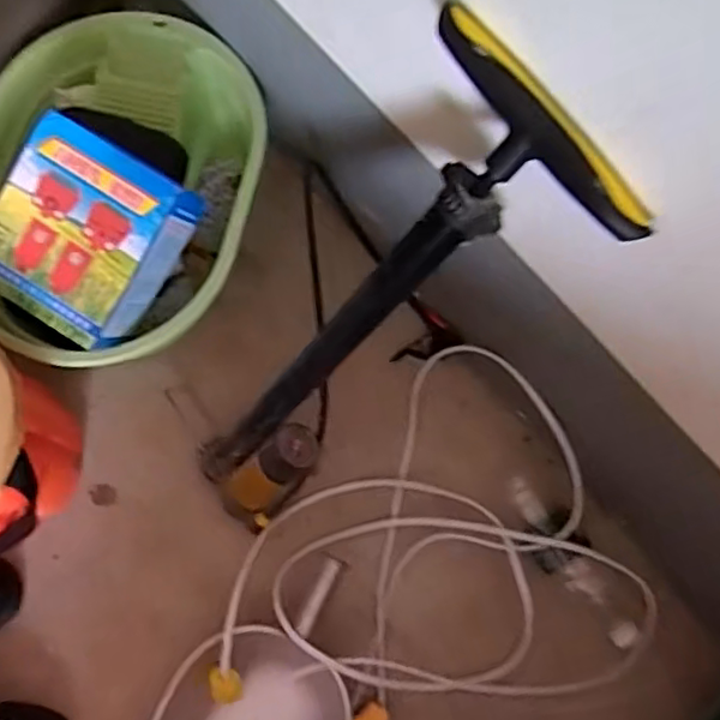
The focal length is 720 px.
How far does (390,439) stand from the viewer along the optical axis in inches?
35.71

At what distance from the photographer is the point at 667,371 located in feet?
1.90

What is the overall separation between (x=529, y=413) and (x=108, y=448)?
54.0 centimetres

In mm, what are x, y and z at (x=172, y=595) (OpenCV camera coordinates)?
(-232, 292, 882)

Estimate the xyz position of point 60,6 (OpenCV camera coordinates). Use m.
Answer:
(-0.394, -0.465, 0.947)

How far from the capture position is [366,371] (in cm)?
92.5

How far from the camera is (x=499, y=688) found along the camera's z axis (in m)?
0.83

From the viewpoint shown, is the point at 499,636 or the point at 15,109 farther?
the point at 15,109

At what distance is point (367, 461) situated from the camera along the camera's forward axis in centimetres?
90.2

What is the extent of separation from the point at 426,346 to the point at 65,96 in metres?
0.59

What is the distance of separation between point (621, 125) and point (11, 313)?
715 mm

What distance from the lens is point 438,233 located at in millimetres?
531

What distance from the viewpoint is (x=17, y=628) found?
86.3cm

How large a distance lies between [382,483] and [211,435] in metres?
0.23

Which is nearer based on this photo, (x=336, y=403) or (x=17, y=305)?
(x=17, y=305)

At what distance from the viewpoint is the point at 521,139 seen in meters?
0.47

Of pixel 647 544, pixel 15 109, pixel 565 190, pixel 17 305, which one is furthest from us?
pixel 15 109

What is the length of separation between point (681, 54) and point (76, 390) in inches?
30.47

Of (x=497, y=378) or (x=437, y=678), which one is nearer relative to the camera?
(x=437, y=678)

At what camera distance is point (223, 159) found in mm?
964

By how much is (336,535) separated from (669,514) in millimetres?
403

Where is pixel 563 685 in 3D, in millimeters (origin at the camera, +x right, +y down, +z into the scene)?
(237, 380, 834)

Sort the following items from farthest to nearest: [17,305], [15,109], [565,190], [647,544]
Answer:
[15,109], [647,544], [17,305], [565,190]
